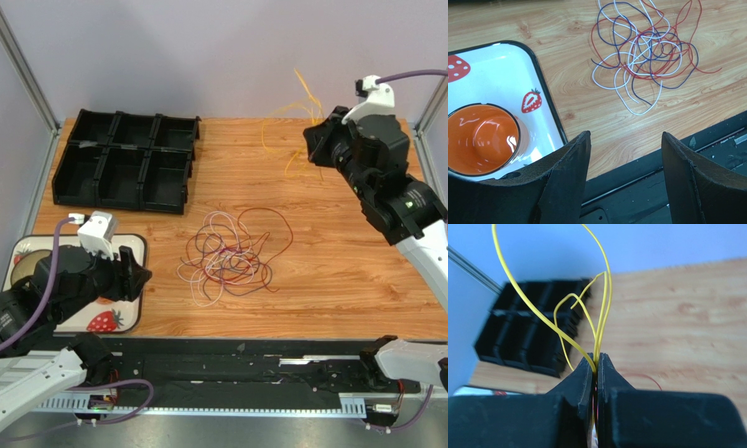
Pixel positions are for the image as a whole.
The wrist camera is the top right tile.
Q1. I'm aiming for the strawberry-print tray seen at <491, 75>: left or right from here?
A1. Left.

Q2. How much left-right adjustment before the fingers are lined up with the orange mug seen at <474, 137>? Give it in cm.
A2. 22.5 centimetres left.

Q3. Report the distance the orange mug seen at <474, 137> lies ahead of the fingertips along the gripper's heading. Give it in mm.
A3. ~81 millimetres.

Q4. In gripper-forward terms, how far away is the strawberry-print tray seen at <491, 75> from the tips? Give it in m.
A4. ~0.176 metres.

